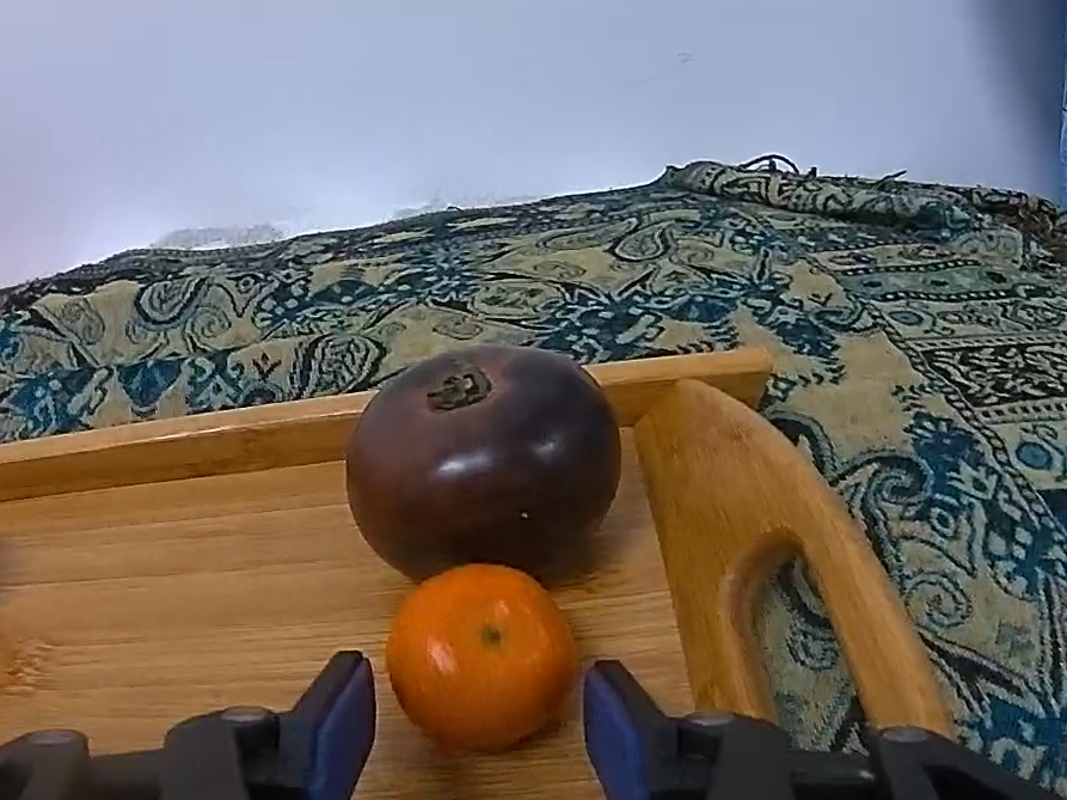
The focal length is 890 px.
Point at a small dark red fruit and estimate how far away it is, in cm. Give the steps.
Position in the image: (482, 455)
Endpoints: (345, 466), (620, 458)
Size in pixels = √((620 - 345)² + (466 - 458)²) = 275 px
Physical size ≈ 6.5 cm
Depth = focal length · physical size / size in pixels = 890 · 6.5 / 275 = 21.0 cm
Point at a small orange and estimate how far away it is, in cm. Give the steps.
Position in the image: (482, 659)
Endpoints: (439, 574), (521, 740)
Size in pixels = √((521 - 439)² + (740 - 574)²) = 185 px
Physical size ≈ 3.7 cm
Depth = focal length · physical size / size in pixels = 890 · 3.7 / 185 = 17.8 cm
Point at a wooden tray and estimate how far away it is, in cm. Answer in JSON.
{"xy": [157, 573], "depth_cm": 23.6}
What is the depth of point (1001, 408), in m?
0.260
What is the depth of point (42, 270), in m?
0.621
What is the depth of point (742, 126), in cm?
56.9
